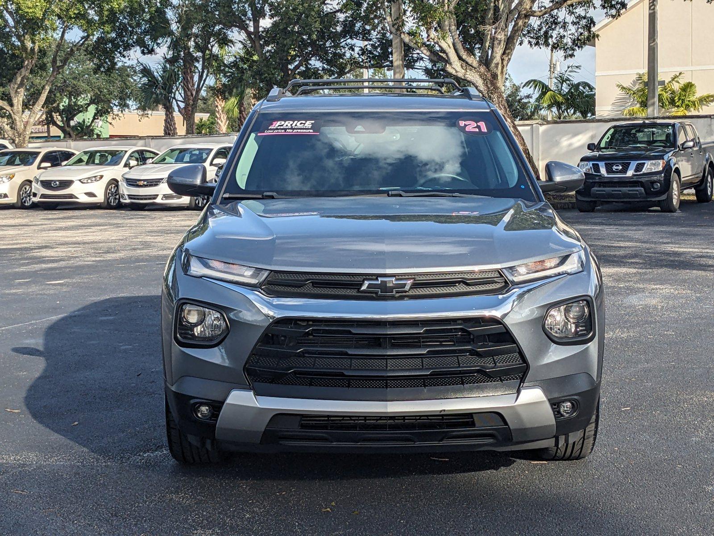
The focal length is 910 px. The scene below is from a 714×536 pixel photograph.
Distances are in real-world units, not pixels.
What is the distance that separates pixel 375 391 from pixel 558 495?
3.34ft

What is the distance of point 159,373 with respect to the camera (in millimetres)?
5965

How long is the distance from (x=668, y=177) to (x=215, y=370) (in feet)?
51.1

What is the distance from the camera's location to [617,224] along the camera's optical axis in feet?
52.3

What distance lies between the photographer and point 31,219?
20.7 meters

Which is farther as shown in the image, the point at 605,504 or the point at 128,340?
the point at 128,340

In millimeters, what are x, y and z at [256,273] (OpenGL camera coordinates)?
(-394, -20, -3545)

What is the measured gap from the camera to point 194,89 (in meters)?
39.2

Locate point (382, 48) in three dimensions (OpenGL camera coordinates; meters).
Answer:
(0.93, 8.06, -33.25)

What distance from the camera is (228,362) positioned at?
3.49 meters

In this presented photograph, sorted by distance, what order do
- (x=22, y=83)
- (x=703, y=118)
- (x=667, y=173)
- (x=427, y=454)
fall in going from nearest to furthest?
(x=427, y=454)
(x=667, y=173)
(x=703, y=118)
(x=22, y=83)

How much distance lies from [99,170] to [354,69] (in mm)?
13439

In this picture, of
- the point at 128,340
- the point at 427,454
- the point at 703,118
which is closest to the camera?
the point at 427,454

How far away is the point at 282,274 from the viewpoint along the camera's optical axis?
3514mm

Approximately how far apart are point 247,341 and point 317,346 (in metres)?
0.27

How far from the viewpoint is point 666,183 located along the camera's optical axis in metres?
17.5

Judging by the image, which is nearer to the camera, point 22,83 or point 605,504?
point 605,504

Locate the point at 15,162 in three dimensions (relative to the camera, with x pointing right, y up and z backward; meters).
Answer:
(-9.32, 2.87, -24.69)

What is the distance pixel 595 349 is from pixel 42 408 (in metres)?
3.25

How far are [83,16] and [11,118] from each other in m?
6.69

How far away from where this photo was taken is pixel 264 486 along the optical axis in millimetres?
3965

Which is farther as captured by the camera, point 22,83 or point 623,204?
point 22,83

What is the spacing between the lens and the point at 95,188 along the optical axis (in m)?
22.9
